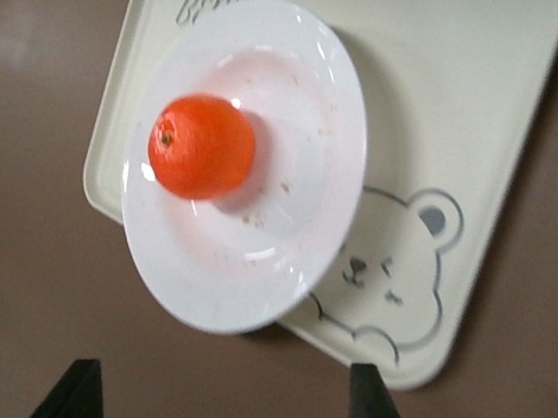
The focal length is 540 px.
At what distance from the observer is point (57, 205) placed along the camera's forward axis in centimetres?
56.2

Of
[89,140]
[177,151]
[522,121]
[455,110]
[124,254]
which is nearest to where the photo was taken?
[522,121]

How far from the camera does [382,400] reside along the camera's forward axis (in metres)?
0.134

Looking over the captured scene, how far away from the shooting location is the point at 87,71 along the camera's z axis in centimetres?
55.2

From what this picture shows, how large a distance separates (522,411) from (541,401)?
0.42 inches

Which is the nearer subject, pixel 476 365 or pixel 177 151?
pixel 476 365

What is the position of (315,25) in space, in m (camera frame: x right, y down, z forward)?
(0.023, -0.114, 0.332)

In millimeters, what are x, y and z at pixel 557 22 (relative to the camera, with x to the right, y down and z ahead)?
(139, -94, 269)

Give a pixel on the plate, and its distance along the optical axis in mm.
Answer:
[303,257], 337 mm

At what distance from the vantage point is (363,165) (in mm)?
299

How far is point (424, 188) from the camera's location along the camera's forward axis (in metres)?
0.306

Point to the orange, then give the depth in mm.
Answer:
(201, 145), 346 mm

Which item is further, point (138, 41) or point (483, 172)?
point (138, 41)

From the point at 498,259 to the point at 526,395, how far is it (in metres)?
0.066

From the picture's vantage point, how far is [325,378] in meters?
0.340

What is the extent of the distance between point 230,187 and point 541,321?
0.207 metres

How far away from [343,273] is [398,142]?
0.281 ft

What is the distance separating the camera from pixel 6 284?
620mm

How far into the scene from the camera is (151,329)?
0.449 metres
